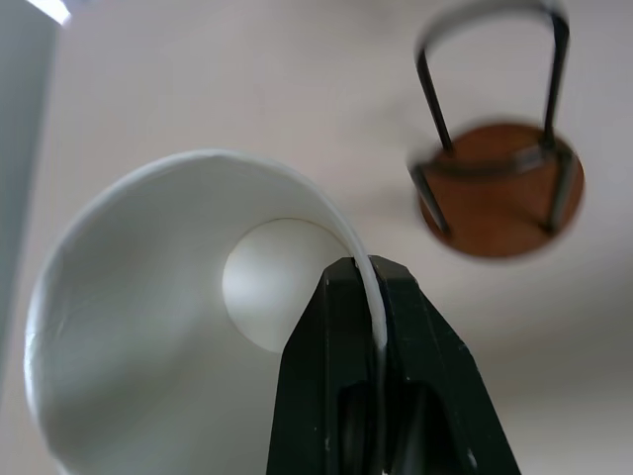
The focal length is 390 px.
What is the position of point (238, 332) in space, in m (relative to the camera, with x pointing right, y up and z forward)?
(-0.027, -0.033, 0.136)

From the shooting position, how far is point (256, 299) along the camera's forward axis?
0.444 feet

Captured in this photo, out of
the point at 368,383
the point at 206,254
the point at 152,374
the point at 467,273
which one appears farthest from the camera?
the point at 467,273

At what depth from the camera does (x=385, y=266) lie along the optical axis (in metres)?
0.078

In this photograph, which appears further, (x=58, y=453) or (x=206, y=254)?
(x=206, y=254)

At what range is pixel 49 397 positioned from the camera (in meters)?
0.075

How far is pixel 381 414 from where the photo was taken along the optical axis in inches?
2.49

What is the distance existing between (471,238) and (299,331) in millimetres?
199

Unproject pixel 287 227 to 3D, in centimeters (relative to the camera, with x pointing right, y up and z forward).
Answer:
(-1.0, 0.4, 13.1)

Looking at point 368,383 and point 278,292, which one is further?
point 278,292

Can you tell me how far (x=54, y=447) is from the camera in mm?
72

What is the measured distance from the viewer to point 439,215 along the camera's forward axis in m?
0.244

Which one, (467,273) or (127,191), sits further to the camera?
(467,273)

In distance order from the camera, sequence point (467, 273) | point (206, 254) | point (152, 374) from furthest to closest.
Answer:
point (467, 273) → point (206, 254) → point (152, 374)

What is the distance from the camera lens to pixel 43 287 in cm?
7.5

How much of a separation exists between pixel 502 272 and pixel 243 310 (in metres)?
0.174

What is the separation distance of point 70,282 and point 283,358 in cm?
4.9

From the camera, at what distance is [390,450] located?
6.4cm

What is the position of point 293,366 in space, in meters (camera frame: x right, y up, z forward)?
(-0.004, -0.020, 0.062)

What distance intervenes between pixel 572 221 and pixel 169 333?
0.739ft

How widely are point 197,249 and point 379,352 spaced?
0.075m

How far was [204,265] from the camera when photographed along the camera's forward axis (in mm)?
127

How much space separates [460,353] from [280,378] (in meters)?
0.029
